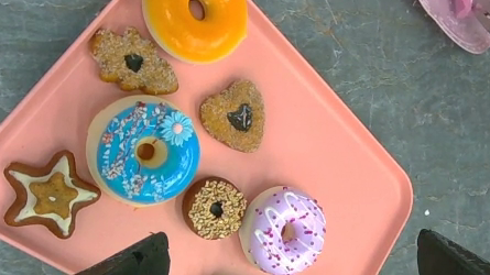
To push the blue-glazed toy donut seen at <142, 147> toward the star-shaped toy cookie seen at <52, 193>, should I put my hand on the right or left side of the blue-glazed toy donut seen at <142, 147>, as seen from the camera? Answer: right
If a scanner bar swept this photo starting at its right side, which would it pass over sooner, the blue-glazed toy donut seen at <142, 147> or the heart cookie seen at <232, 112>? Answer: the heart cookie
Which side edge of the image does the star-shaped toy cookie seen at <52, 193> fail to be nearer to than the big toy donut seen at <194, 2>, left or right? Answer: right
